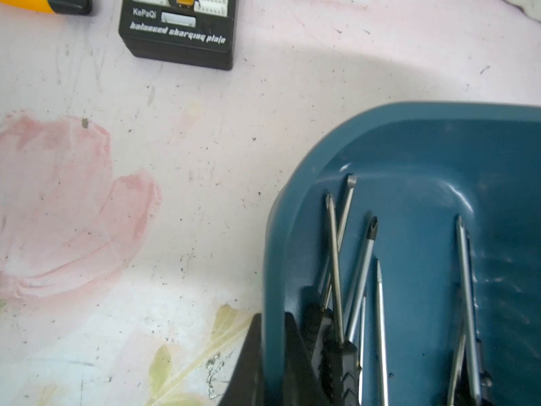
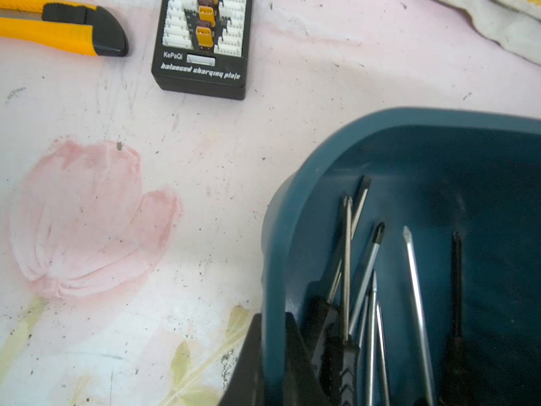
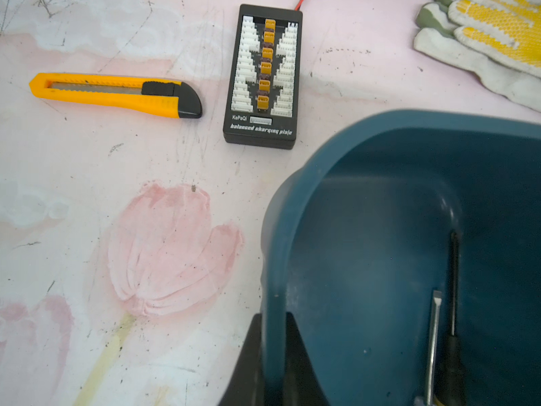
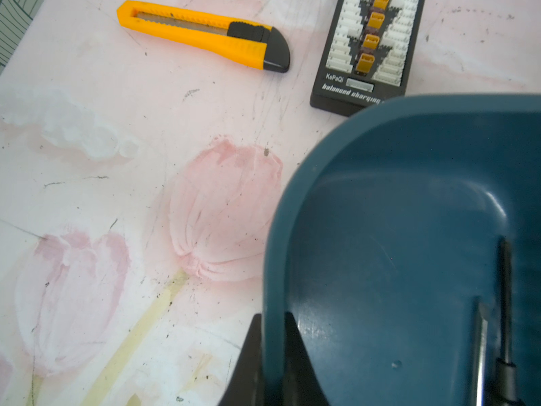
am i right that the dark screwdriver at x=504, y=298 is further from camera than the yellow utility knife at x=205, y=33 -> No.
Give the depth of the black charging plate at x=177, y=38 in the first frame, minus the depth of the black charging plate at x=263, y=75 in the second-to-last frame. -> -8.1 centimetres.
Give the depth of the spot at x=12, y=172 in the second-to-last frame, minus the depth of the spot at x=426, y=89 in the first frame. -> 3.9 centimetres.
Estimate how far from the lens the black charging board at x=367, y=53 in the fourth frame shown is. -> ~17.2 centimetres.
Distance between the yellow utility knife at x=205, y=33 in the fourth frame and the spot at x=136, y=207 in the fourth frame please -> ~14.6 centimetres.
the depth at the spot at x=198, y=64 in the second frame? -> ~16.5 centimetres.
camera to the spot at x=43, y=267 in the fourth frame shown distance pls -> ~18.3 centimetres.
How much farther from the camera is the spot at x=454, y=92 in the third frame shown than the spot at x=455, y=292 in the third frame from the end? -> 7.5 centimetres.
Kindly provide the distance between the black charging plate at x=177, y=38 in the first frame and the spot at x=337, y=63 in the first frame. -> ~11.0 centimetres.
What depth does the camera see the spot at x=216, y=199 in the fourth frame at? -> ~18.1 centimetres.
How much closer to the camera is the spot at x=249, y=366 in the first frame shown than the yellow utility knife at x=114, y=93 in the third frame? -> 14.8 centimetres.
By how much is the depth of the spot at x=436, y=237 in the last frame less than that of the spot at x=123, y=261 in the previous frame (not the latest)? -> 5.0 centimetres.
